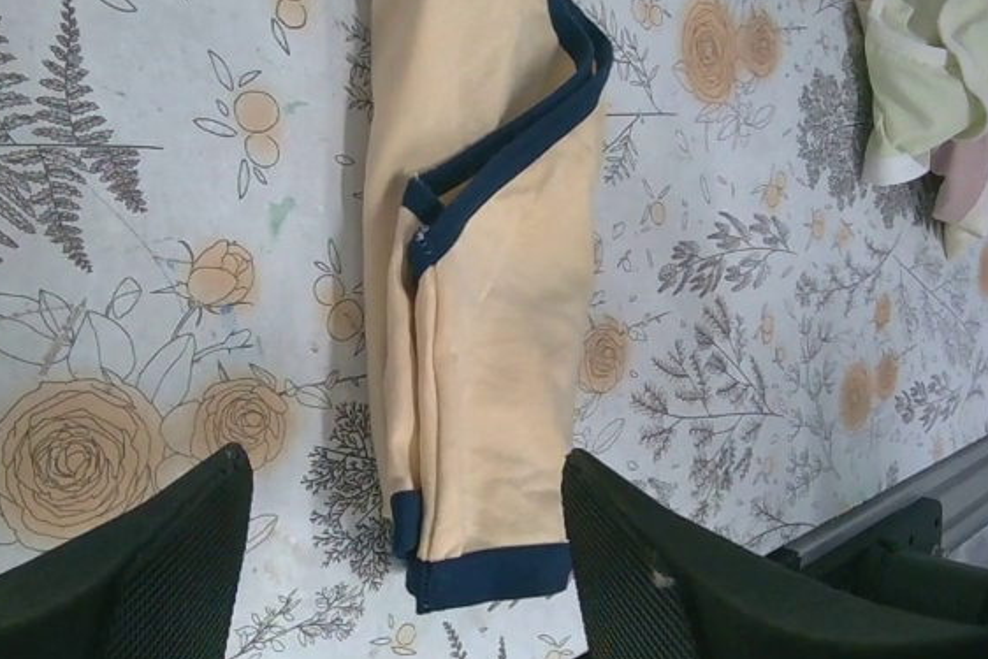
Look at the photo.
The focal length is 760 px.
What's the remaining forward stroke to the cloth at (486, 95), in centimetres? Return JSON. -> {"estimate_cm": 11.3}
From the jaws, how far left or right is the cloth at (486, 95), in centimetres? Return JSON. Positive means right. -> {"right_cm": 2.0}
